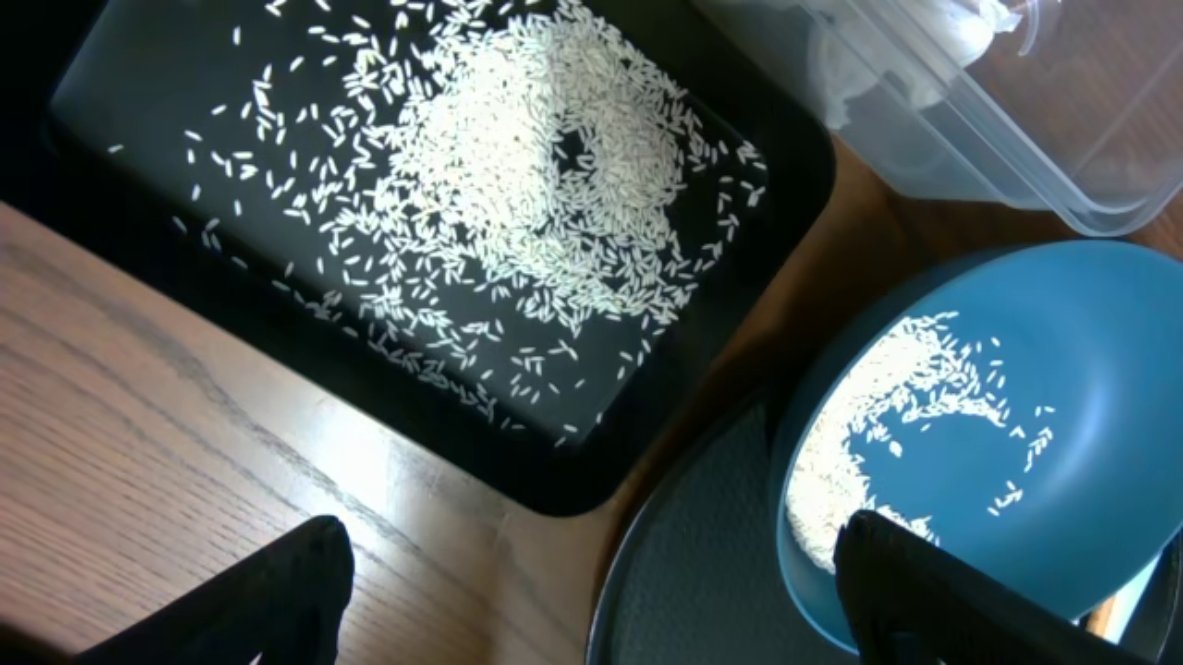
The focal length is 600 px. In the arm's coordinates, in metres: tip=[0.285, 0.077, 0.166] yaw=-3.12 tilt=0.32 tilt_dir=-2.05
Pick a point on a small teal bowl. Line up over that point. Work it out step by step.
Small teal bowl: pixel (1074, 302)
Spot straight below the gripper: (532, 339)
Gap right in the picture ≈ 0.235 m
Gap up in the picture ≈ 0.020 m
Picture right, in the arm's axes = (cos(yaw), sin(yaw)) = (cos(-3.12), sin(-3.12)) = (-1.000, -0.022)
Picture up, in the arm's axes = (-sin(yaw), cos(yaw)) = (0.022, -1.000)
Move = gap right * picture right + gap up * picture up = 0.235 * (-1.000, -0.022) + 0.020 * (0.022, -1.000) = (-0.235, -0.025) m
Target = tip + move = (0.285, 0.077) + (-0.235, -0.025) = (0.050, 0.052) m
Distance to move = sqrt((-0.235)^2 + (-0.025)^2) = 0.236 m
Already lined up (within 0.02 m)? 0.236 >= 0.02, so no
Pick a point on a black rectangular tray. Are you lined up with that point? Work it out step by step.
Black rectangular tray: pixel (87, 196)
Spot straight below the gripper: (532, 339)
Gap right in the picture ≈ -0.174 m
Gap up in the picture ≈ 0.061 m
Picture right, in the arm's axes = (cos(yaw), sin(yaw)) = (cos(-3.12), sin(-3.12)) = (-1.000, -0.022)
Picture up, in the arm's axes = (-sin(yaw), cos(yaw)) = (0.022, -1.000)
Move = gap right * picture right + gap up * picture up = -0.174 * (-1.000, -0.022) + 0.061 * (0.022, -1.000) = (0.175, -0.057) m
Target = tip + move = (0.285, 0.077) + (0.175, -0.057) = (0.460, 0.020) m
Distance to move = sqrt(0.175^2 + (-0.057)^2) = 0.184 m
Lined up (within 0.02 m)? 0.184 >= 0.02, so no
